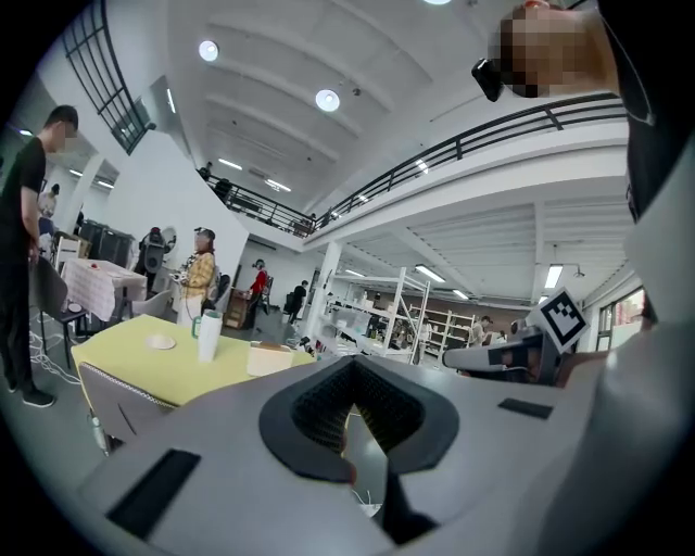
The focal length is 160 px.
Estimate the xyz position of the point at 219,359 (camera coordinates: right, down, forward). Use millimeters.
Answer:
(-644, 423, 634)

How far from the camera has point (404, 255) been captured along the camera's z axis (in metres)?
4.17

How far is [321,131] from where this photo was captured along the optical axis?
4536mm

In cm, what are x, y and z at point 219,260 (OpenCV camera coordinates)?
(-287.2, -33.2, 307.0)

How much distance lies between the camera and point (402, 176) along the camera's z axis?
9.255 feet

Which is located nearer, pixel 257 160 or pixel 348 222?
pixel 348 222

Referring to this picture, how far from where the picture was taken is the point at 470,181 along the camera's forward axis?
1.27m

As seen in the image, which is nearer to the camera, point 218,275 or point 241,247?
point 218,275

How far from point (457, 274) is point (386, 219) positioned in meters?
3.02

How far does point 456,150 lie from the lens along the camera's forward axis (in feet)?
5.59

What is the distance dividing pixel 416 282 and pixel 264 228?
4.93 m

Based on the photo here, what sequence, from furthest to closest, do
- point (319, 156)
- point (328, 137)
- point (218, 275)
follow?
1. point (319, 156)
2. point (328, 137)
3. point (218, 275)

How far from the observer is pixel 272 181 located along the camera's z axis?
23.694 ft

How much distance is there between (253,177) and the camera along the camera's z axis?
7.08m

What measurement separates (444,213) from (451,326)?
5438 mm

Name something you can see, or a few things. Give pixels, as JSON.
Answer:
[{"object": "table", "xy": [118, 353]}]

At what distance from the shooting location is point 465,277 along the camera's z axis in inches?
163.96

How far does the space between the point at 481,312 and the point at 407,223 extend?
5.49 m
